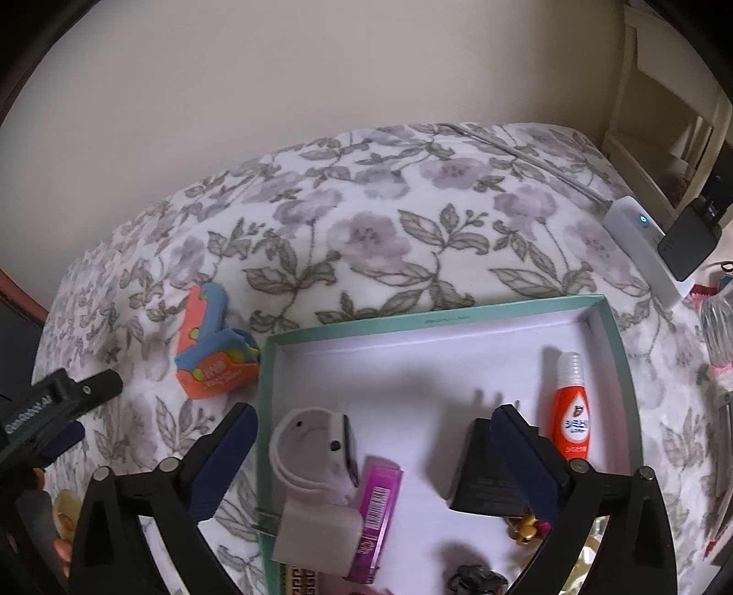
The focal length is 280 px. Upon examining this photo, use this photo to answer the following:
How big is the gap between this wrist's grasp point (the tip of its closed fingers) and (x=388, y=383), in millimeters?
48

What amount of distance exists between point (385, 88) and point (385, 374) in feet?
1.181

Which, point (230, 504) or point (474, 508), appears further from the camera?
point (230, 504)

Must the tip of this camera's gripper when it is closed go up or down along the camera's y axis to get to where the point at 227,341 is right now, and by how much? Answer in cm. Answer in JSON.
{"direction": "up", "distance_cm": 2.3}

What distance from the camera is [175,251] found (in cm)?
28.2

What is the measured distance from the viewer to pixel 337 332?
0.174m

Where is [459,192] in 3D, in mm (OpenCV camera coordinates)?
(83, -124, 240)

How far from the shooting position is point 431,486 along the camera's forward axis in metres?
0.143

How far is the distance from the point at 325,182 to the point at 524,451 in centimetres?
29.8

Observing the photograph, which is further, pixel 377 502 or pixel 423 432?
pixel 423 432

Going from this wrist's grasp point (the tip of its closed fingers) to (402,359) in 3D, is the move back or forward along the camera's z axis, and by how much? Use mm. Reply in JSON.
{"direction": "forward", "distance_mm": 51}

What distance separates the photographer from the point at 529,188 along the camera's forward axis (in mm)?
230

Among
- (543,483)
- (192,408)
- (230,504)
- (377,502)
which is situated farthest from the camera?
(192,408)

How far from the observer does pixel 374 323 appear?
0.167m

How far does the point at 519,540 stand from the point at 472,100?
477 millimetres

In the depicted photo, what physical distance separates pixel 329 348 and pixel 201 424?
12.7cm

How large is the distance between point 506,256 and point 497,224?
0.036 metres

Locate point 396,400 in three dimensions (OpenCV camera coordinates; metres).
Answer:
(0.015, 0.048, 0.170)

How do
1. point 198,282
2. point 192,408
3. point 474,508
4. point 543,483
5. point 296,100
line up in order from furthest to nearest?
point 296,100 → point 198,282 → point 192,408 → point 474,508 → point 543,483

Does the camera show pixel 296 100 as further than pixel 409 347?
Yes

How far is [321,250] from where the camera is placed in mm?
234

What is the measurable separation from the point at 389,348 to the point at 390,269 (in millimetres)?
65

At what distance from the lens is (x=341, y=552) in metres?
0.111

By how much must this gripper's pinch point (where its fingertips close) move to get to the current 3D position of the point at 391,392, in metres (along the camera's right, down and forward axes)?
(0.011, 0.007, 0.044)

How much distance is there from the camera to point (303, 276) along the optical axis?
22.7cm

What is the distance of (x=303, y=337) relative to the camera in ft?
0.577

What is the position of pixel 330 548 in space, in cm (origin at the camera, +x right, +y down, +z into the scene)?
(-2.1, 11.7, 11.1)
